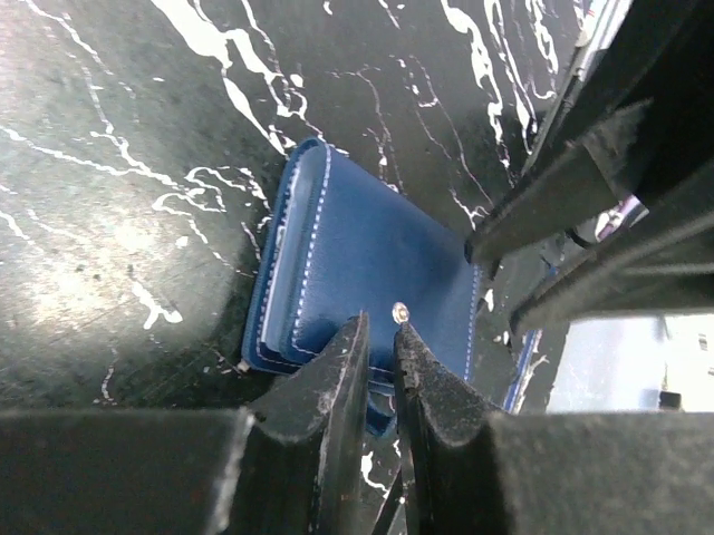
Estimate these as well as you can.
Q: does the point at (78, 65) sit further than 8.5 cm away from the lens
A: Yes.
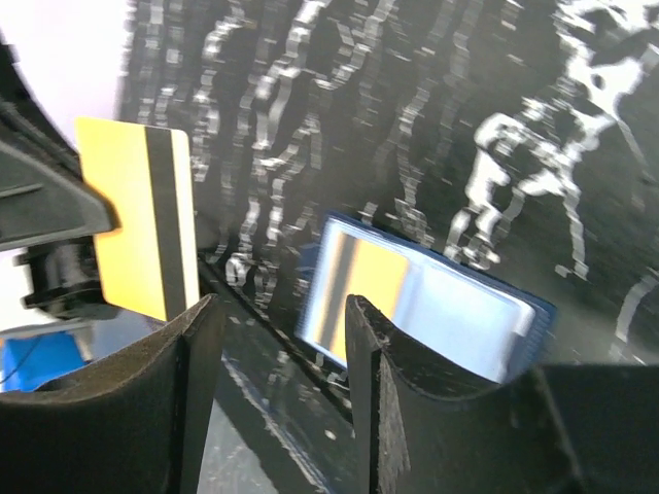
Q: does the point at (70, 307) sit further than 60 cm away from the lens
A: No.
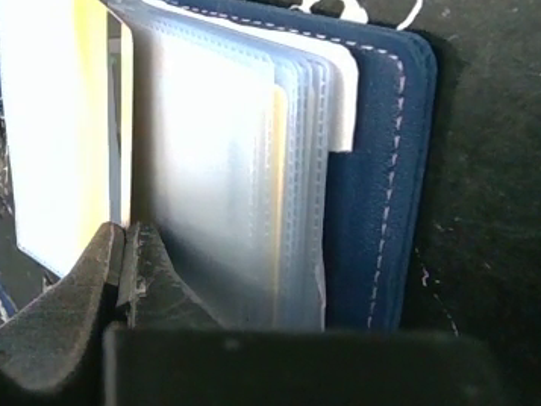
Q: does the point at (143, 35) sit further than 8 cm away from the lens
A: Yes.
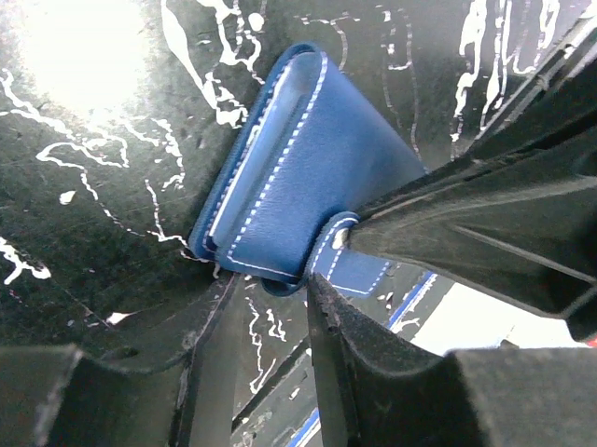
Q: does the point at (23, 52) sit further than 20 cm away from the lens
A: No.
